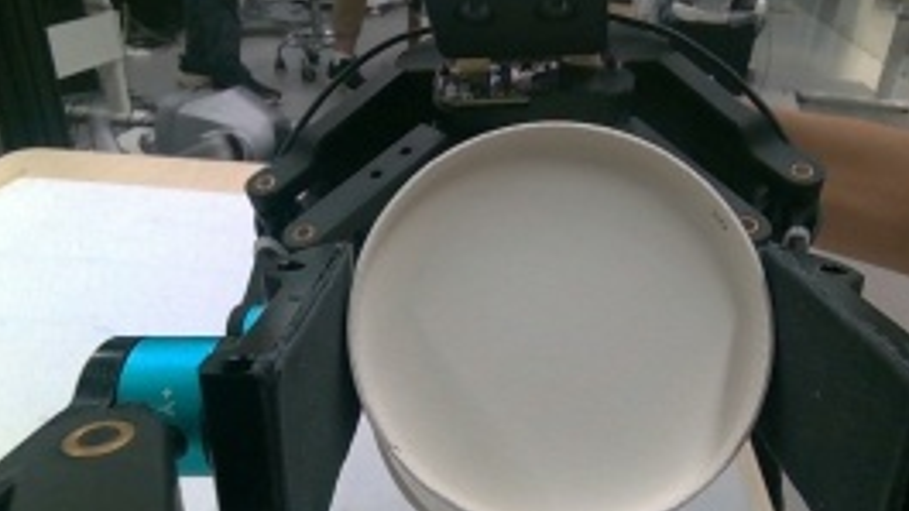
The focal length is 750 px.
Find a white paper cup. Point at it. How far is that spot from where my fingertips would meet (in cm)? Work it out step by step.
Where the fingertips would meet: at (550, 340), depth ≈ 11.4 cm
White paper cup: at (560, 327), depth ≈ 9.1 cm
Ahead = object depth - fingertip depth = 9.1 - 11.4 = -2.3 cm
Right of the fingertips ≈ -0.1 cm
Down from the fingertips ≈ -0.3 cm
Straight-line distance = √(ahead² + right² + down²) = √((-2.3)² + (-0.1)² + (-0.3)²) = 2.3 cm
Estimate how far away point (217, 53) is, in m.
2.508
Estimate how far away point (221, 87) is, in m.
2.611
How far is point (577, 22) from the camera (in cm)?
17.0
